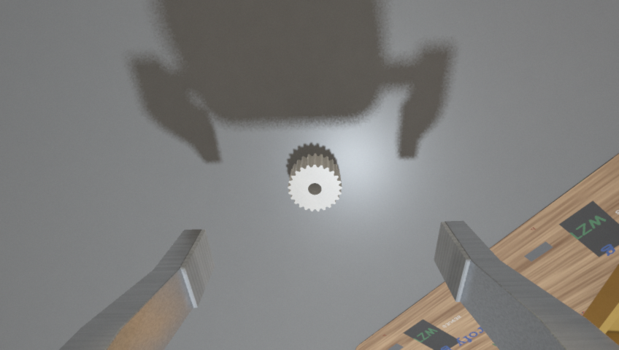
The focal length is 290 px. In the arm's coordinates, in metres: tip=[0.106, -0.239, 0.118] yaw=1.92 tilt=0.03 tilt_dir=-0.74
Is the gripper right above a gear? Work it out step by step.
Gear: at (317, 174)
Spot straight below the gripper: (321, 195)
Error right in the picture ≈ -0.002 m
Error up in the picture ≈ 0.015 m
Picture right, in the arm's axes = (cos(yaw), sin(yaw)) = (cos(1.92), sin(1.92)) = (-0.342, 0.940)
Picture up, in the arm's axes = (-sin(yaw), cos(yaw)) = (-0.940, -0.342)
Move = error right * picture right + error up * picture up = -0.002 * (-0.342, 0.940) + 0.015 * (-0.940, -0.342) = (-0.013, -0.007) m
Goal = tip + move = (0.106, -0.239) + (-0.013, -0.007) = (0.093, -0.246) m
Distance to move = sqrt((-0.013)^2 + (-0.007)^2) = 0.015 m
Lined up (within 0.02 m)? 0.015 < 0.02, so yes
